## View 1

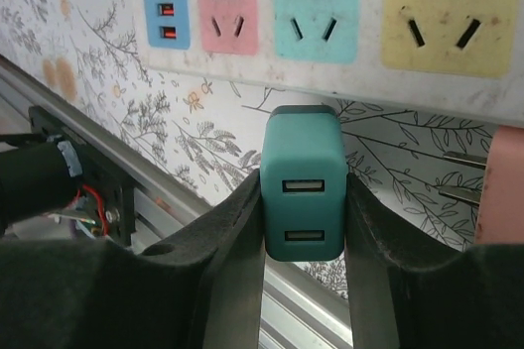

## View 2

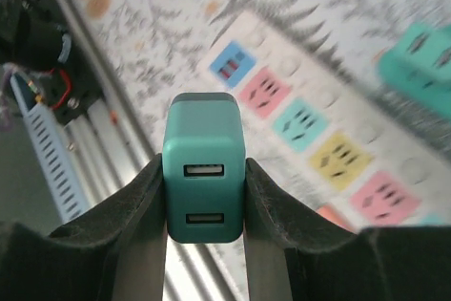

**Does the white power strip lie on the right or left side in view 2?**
right

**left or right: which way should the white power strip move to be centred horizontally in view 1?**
left

